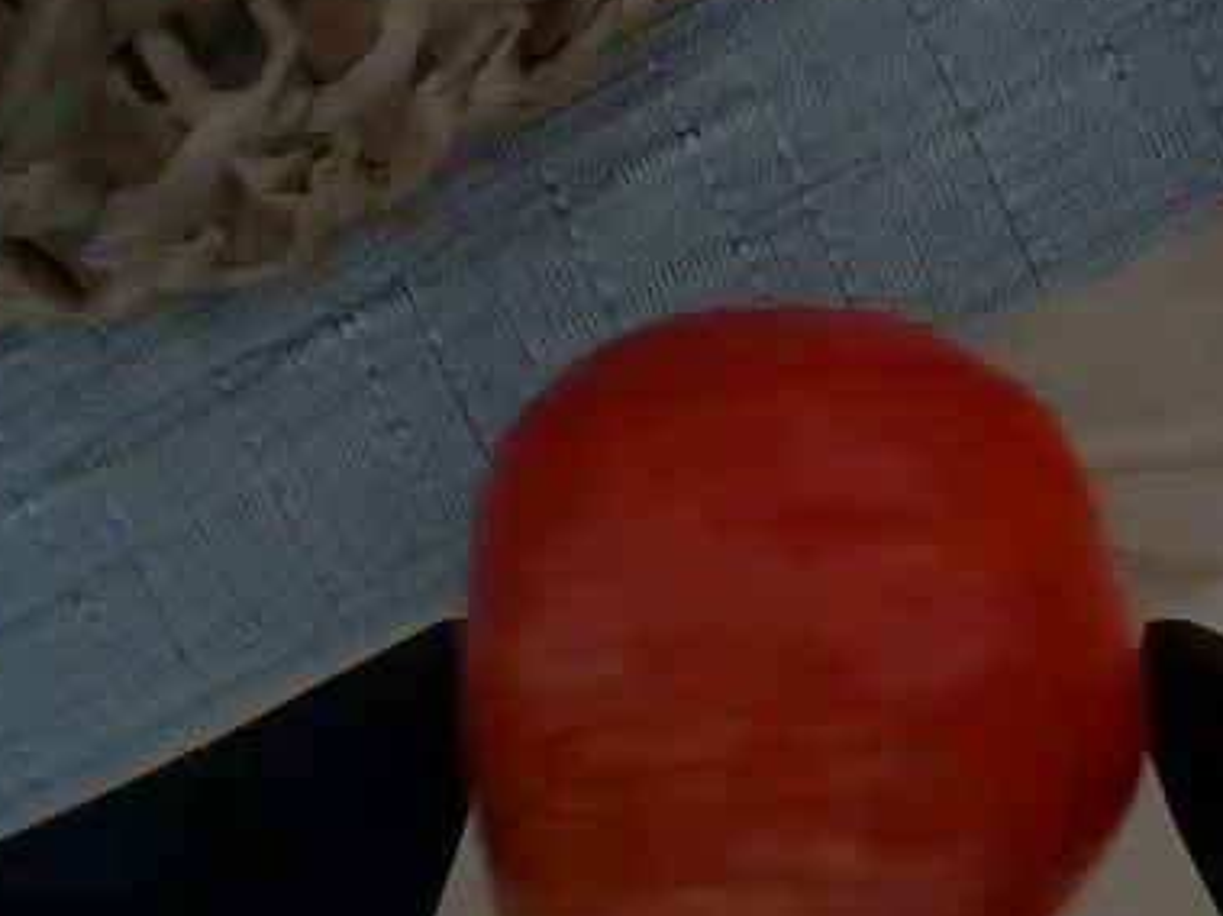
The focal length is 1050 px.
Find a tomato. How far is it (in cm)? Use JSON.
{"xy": [801, 675], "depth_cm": 8.2}
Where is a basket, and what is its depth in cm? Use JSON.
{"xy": [62, 104], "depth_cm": 8.2}
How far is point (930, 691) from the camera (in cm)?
8.2
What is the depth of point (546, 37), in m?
0.113
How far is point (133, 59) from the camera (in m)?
0.083
